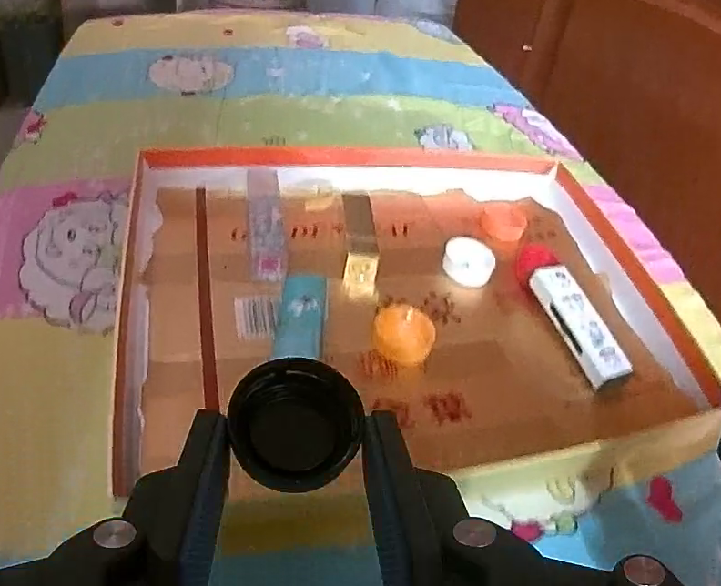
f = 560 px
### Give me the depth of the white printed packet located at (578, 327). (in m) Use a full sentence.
The range from the camera to the white printed packet located at (578, 327) is 0.286 m.

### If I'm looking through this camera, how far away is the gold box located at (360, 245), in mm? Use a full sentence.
The estimated depth of the gold box located at (360, 245) from the camera is 305 mm.

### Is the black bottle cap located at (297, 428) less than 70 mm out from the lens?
no

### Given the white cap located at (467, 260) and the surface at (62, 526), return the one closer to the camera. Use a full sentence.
Depth-wise, of the white cap located at (467, 260) and the surface at (62, 526), the nearer is the surface at (62, 526).

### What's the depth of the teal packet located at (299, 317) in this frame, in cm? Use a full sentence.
The teal packet located at (299, 317) appears at a camera distance of 26.5 cm.

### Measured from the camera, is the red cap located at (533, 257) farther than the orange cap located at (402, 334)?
yes

